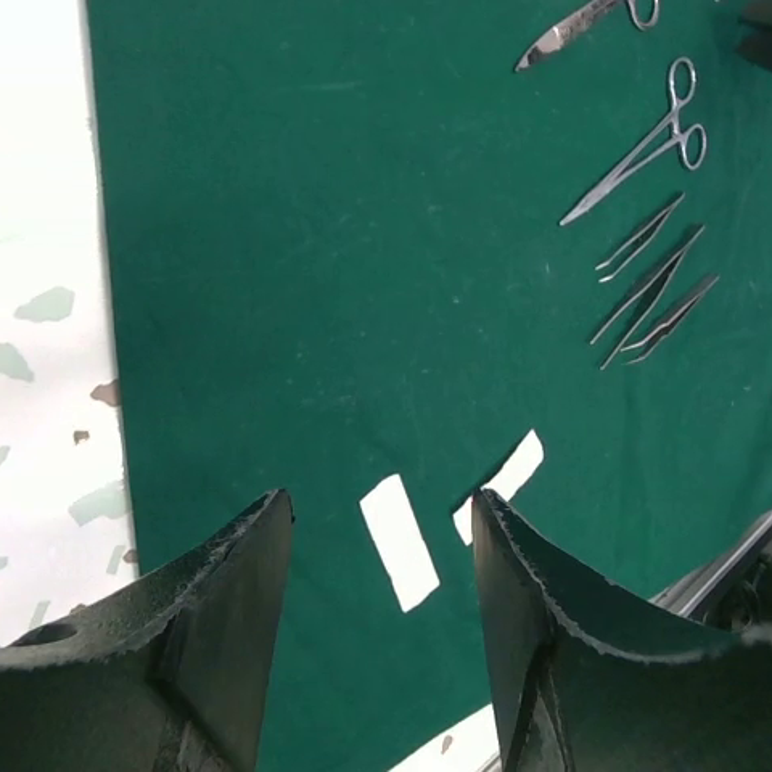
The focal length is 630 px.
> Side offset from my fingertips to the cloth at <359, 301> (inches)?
Roughly 0.6 inches left.
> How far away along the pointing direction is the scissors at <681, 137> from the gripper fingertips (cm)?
About 30.4 centimetres, forward only.
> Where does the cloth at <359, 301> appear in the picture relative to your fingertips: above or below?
In the picture, the cloth at <359, 301> is above the fingertips.
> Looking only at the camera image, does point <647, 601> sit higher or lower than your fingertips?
Point <647, 601> is lower in the camera image.
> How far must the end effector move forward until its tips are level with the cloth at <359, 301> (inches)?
The cloth at <359, 301>: 4.7 inches.
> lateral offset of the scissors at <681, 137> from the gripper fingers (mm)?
Approximately 179 millimetres right.
